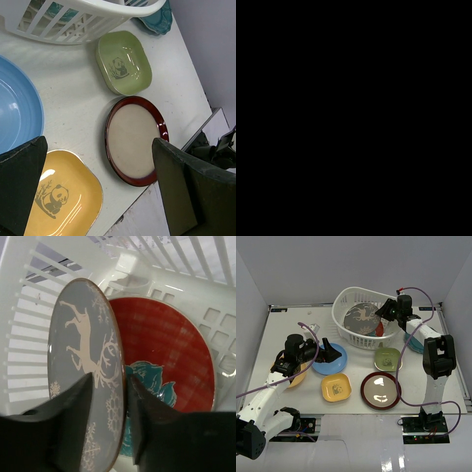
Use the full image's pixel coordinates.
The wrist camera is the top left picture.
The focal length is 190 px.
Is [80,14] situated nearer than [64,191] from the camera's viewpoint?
Yes

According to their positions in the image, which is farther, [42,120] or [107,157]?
[107,157]

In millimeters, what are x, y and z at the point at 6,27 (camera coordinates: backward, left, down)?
(-291, 175, -142)

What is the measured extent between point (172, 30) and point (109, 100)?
39.4 cm

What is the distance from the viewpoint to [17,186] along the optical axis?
0.100m

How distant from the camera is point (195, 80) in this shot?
0.697 meters

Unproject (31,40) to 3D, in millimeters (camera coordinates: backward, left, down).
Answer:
(-334, 154, -139)

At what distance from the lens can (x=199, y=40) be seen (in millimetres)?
709

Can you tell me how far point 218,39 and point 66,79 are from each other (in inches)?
22.43

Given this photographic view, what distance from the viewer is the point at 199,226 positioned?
0.077m

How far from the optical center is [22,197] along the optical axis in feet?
0.347

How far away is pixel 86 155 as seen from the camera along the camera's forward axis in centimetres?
36.6

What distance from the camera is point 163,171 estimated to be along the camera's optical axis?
121 millimetres

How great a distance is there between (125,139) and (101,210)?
0.498 feet

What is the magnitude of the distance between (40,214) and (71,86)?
0.229 m

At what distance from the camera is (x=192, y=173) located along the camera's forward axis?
0.268 ft

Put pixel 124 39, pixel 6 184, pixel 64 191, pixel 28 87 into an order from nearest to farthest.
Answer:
1. pixel 6 184
2. pixel 28 87
3. pixel 64 191
4. pixel 124 39
